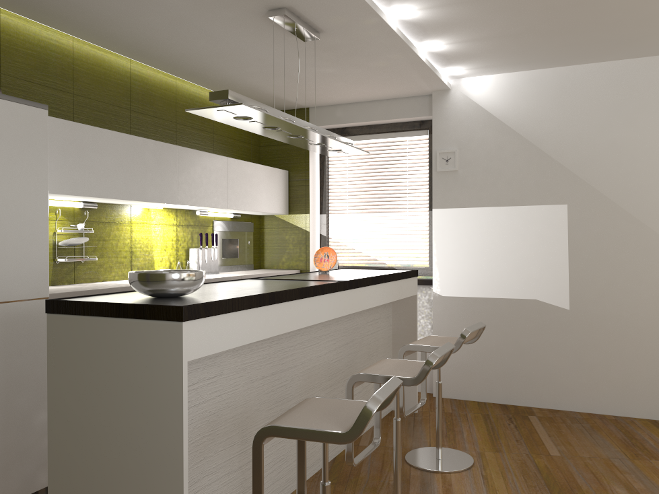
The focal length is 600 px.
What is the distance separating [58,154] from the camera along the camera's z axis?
3.39m

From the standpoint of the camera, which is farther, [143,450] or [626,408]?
[626,408]

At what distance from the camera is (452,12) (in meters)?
3.64

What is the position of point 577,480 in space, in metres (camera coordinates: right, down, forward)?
(1.41, 1.32, 3.38)

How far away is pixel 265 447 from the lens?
2974mm

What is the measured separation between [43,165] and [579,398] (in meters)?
4.17

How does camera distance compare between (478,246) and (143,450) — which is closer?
(143,450)

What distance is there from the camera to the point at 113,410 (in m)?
2.19

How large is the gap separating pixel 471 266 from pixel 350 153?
1.58 metres

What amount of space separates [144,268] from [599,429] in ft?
11.6

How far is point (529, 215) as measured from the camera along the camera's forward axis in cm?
488

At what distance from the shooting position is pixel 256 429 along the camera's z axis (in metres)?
2.89

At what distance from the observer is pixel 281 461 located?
312cm

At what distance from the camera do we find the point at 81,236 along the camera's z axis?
3.96 metres

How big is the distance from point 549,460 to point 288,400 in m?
1.73

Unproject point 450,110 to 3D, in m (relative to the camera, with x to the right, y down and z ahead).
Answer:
(1.04, -1.17, 5.14)

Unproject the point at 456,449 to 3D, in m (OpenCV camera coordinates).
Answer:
(0.82, 1.31, 3.85)

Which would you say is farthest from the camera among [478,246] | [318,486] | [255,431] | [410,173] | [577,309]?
[410,173]

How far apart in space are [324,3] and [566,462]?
307 centimetres

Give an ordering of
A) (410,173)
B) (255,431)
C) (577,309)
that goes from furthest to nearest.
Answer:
(410,173), (577,309), (255,431)

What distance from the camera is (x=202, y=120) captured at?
5166mm

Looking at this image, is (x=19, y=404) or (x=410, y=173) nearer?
(x=19, y=404)

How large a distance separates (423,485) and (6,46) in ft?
11.3
